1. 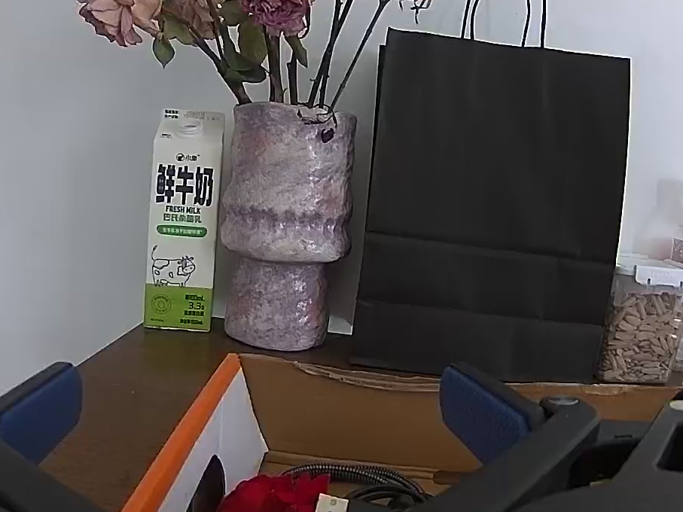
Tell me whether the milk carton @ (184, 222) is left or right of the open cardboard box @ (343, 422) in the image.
Left.
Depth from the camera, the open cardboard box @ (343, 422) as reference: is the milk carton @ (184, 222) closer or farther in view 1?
Farther.
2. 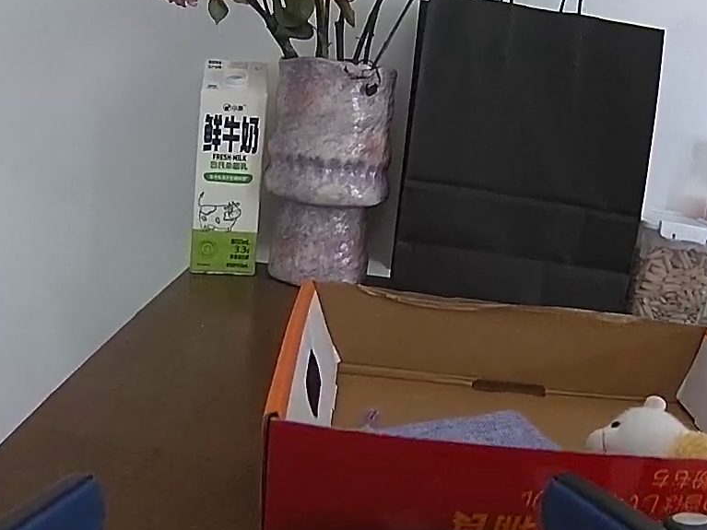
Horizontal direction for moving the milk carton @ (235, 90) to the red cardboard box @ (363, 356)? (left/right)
Right.
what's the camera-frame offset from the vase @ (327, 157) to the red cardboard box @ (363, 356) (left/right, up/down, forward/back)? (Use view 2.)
0.027 meters right / 0.187 meters down / 0.157 meters back.
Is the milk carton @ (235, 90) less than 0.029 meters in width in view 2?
No.
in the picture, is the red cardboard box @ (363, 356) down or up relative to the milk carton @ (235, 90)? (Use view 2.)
Down.
